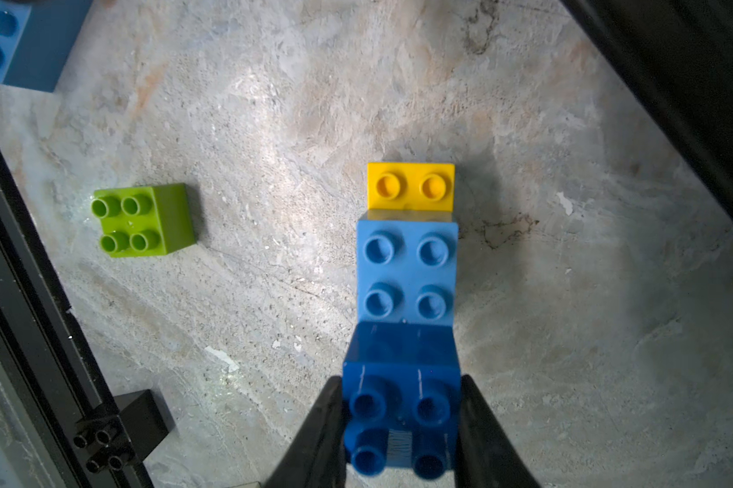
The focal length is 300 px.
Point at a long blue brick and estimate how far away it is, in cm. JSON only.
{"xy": [406, 255], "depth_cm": 9.8}
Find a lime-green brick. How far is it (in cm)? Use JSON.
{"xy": [143, 215], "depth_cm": 14.3}
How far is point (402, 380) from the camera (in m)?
0.083
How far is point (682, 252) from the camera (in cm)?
14.4
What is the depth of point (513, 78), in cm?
13.2
